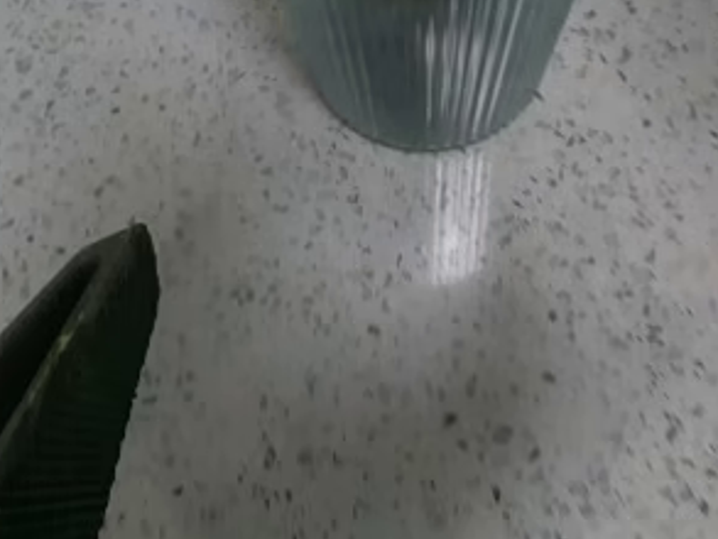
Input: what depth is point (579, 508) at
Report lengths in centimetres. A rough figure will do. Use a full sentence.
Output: Point (579, 508) appears at a camera distance of 19 cm.
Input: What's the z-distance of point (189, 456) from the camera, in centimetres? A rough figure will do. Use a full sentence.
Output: Relative to the camera, point (189, 456) sits at a depth of 21 cm.
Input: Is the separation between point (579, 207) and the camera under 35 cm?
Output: yes
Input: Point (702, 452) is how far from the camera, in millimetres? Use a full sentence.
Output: In camera coordinates, point (702, 452) has a depth of 196 mm.
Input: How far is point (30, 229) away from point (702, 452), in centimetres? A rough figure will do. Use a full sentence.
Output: The distance from point (30, 229) to point (702, 452) is 19 cm.
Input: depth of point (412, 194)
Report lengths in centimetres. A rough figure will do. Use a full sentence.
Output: The distance between the lens and point (412, 194) is 22 cm.
